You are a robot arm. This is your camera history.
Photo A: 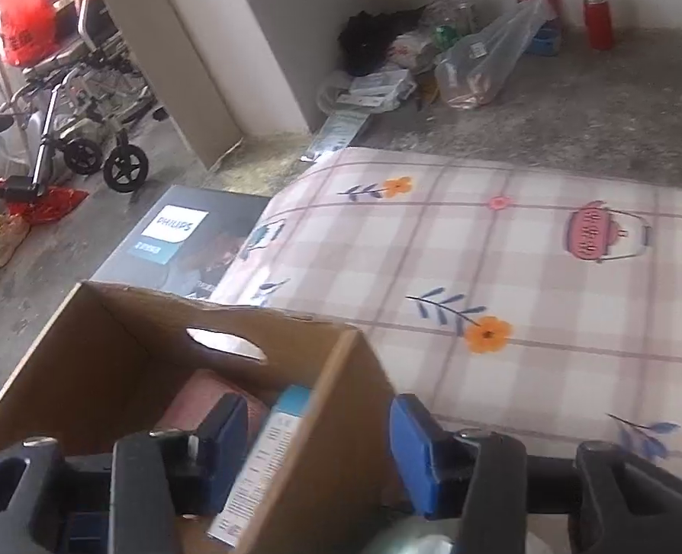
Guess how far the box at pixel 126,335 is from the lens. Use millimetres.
511
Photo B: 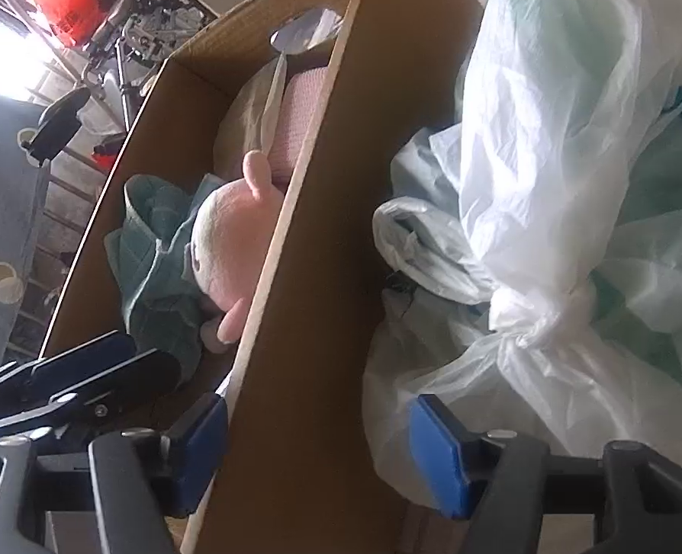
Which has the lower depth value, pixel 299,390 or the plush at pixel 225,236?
pixel 299,390
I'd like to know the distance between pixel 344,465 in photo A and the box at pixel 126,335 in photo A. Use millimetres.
278
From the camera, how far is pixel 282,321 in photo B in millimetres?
223
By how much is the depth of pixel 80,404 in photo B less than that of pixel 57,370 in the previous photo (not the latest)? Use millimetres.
266
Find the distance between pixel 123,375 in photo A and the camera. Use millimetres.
511
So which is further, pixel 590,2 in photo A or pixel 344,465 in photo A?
pixel 590,2 in photo A
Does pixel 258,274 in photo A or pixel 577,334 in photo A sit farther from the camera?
pixel 258,274 in photo A
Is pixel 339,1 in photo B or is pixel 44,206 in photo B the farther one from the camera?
pixel 44,206 in photo B
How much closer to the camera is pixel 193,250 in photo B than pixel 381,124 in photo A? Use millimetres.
1223
